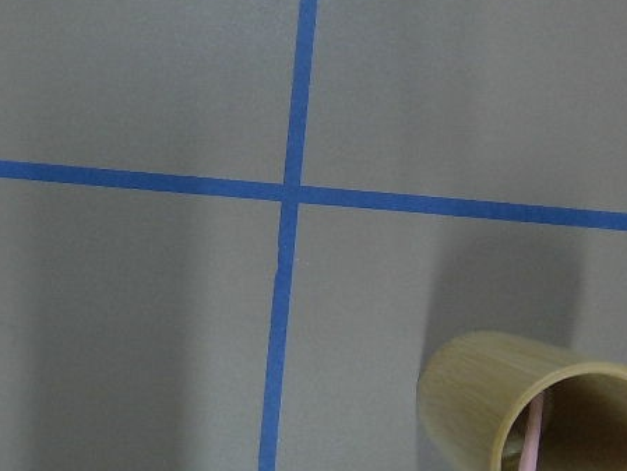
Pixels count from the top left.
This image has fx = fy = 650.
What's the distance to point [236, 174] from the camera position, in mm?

371

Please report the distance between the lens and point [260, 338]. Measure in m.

0.368

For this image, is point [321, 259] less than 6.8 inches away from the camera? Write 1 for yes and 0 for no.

0

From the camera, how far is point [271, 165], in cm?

37.2

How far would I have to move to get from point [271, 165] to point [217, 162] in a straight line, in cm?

3.1

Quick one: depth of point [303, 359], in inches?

14.5

